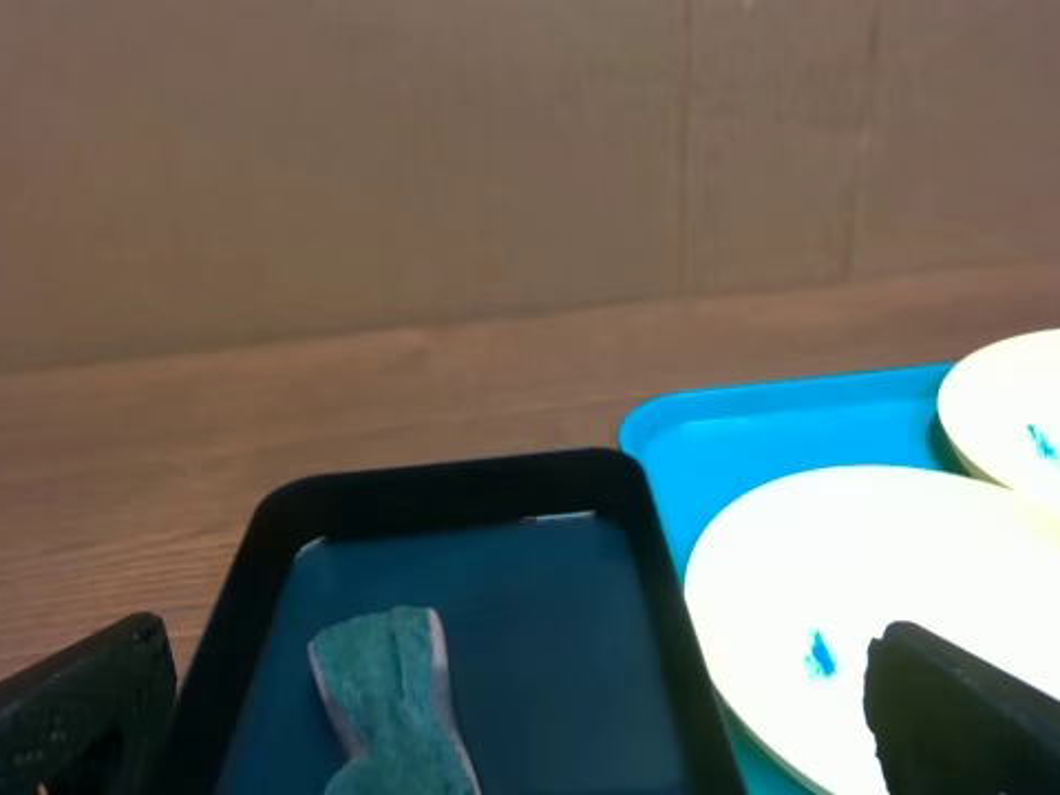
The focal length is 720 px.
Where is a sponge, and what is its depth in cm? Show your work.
Position in the image: (378, 661)
Opposite edges: (329, 713), (450, 699)
Apparent size = √((450 − 329)² + (713 − 699)²) = 122 px
Real size ≈ 4.5 cm
Depth = focal length × real size / apparent size = 720 × 4.5 / 122 = 26.6 cm
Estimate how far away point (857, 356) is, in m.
0.501
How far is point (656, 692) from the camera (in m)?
0.278
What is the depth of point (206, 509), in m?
0.419
